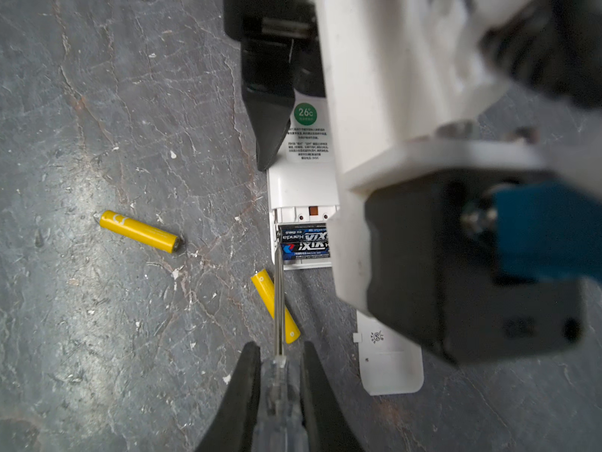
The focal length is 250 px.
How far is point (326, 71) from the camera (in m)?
0.07
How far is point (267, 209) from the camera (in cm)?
17.0
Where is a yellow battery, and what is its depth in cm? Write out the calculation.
Pixel: (114, 222)
Edge pixels: (100, 216), (178, 246)
Size in pixels = √((178 − 100)² + (246 − 216)²) = 84 px
Actual size ≈ 4.5 cm
Distance = focal length × actual size ÷ size in pixels = 250 × 4.5 ÷ 84 = 13.4 cm
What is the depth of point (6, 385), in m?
0.13
